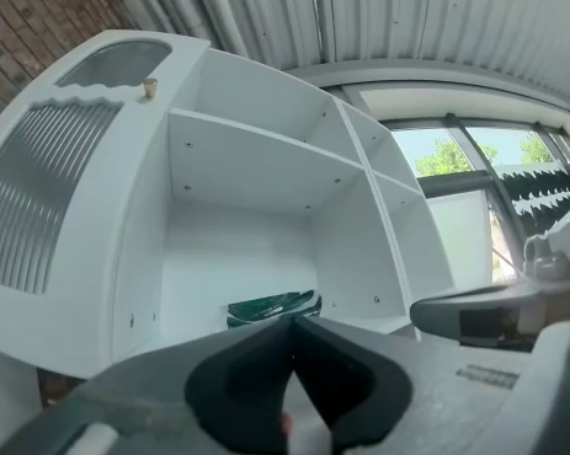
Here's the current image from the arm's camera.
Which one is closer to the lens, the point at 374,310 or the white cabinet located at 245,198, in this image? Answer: the point at 374,310
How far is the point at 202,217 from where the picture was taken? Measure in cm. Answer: 41.6 cm
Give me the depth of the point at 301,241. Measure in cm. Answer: 51.3 cm
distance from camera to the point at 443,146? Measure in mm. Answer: 1181 mm
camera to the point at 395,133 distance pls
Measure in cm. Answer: 129.7 cm
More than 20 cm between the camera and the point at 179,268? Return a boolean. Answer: true
